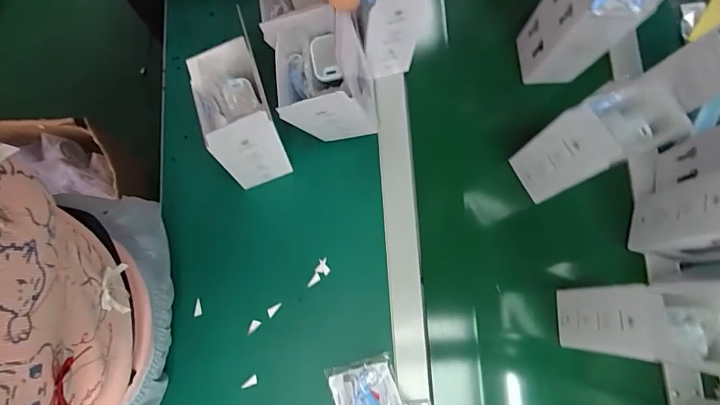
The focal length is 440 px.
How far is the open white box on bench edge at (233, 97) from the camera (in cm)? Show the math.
Endpoints: (237, 7), (292, 172)
True span ≈ 20.1 cm
Span in the image = √((292 − 237)² + (172 − 7)²) = 174 px
Distance = focal length × true span ÷ span in the image = 440 × 20.1 ÷ 174 = 50.8 cm
